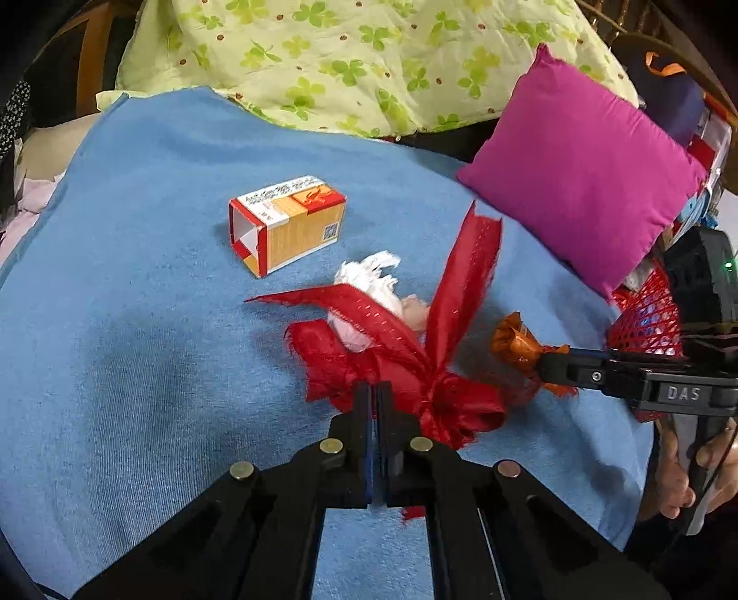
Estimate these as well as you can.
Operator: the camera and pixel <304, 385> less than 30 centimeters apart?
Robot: Yes
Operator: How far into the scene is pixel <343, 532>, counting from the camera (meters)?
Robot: 0.108 meters
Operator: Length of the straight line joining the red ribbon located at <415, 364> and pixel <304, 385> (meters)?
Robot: 0.064 meters
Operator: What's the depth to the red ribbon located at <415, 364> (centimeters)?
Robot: 13.5 centimeters
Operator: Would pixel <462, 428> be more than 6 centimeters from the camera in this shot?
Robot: Yes
